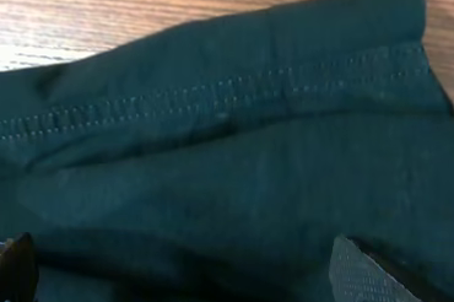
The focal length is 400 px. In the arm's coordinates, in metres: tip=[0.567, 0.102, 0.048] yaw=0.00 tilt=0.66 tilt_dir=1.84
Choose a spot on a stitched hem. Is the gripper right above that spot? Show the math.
Stitched hem: pixel (171, 98)
Going straight down, the gripper lands at: (221, 231)
Gap right in the picture ≈ -0.018 m
Gap up in the picture ≈ 0.049 m
Picture right, in the arm's axes = (cos(yaw), sin(yaw)) = (cos(0.00), sin(0.00)) = (1.000, 0.000)
Picture up, in the arm's axes = (-sin(yaw), cos(yaw)) = (0.000, 1.000)
Move = gap right * picture right + gap up * picture up = -0.018 * (1.000, 0.000) + 0.049 * (0.000, 1.000) = (-0.018, 0.049) m
Goal = tip + move = (0.567, 0.102) + (-0.018, 0.049) = (0.549, 0.151) m
Length of the move = sqrt((-0.018)^2 + 0.049^2) = 0.052 m
Lined up (within 0.02 m)? 0.052 >= 0.02, so no
